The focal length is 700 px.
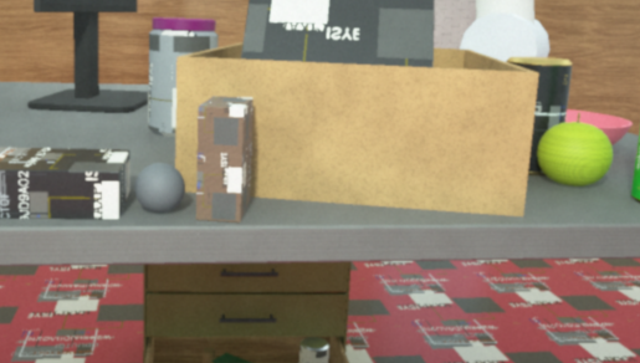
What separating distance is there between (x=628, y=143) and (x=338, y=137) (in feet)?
1.875

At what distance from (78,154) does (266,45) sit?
0.739 ft

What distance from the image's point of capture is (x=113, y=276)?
247.9cm

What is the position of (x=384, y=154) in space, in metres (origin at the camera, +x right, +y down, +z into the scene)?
(0.054, -0.023, 0.604)

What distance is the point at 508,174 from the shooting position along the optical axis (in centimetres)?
60.1

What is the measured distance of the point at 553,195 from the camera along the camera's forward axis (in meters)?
0.686

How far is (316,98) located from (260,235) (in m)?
0.132

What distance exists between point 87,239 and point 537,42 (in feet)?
2.373

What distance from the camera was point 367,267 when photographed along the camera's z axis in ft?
8.974

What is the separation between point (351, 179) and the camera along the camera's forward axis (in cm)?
61.1

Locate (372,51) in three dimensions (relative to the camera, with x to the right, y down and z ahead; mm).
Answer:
(51, -128, 692)

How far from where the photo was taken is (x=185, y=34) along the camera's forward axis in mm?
848

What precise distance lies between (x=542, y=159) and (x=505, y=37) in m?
0.340

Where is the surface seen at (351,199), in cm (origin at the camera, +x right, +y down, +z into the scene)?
(2.6, 1.5, 61.5)

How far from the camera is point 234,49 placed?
823 mm

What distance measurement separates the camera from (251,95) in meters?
0.599

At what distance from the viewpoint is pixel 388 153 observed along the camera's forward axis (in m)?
0.603
